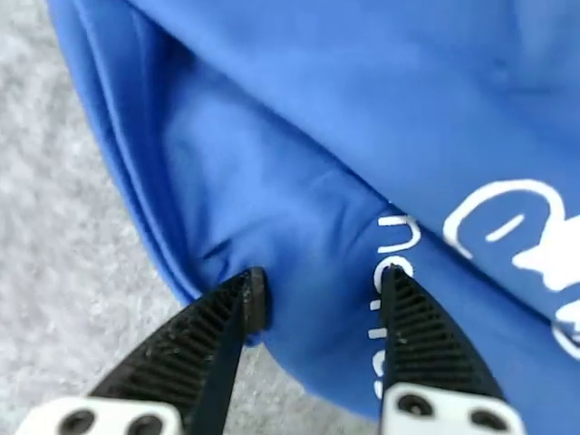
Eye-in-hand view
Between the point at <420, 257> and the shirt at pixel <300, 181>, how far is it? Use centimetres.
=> About 4 centimetres
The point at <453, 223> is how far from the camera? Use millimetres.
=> About 115 millimetres
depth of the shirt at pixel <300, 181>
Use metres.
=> About 0.12 metres
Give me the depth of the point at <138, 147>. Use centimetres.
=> About 11 centimetres
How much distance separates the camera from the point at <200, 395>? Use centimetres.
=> About 8 centimetres
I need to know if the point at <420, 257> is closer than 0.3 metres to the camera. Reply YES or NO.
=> YES
